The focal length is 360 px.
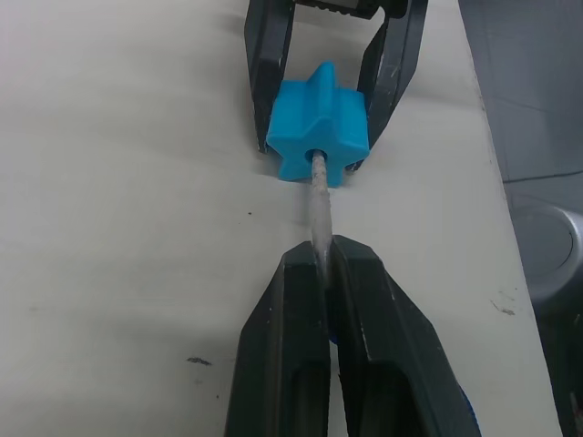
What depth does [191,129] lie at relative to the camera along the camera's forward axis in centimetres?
13.7

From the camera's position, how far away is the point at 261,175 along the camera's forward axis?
131 mm

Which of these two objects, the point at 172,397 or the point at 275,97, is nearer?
the point at 172,397

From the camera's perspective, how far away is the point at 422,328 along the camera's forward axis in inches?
2.58

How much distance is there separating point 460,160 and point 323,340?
0.119 metres

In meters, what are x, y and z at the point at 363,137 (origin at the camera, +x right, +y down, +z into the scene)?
(0.024, -0.027, 0.121)

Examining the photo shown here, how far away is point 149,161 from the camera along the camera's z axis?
4.98 inches

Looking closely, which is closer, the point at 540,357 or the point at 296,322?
the point at 296,322

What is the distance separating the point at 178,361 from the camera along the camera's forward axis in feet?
0.314

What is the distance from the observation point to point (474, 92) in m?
0.176

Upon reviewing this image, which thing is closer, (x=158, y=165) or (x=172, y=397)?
(x=172, y=397)

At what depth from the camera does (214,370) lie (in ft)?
0.313

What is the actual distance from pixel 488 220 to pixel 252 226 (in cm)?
8.9

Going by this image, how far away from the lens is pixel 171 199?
0.393ft

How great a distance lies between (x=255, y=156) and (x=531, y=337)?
0.111 meters

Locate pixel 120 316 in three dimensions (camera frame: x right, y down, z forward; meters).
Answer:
(-0.048, 0.028, 0.100)

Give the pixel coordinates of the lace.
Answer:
(317, 216)

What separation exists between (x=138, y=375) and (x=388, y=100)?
0.368ft
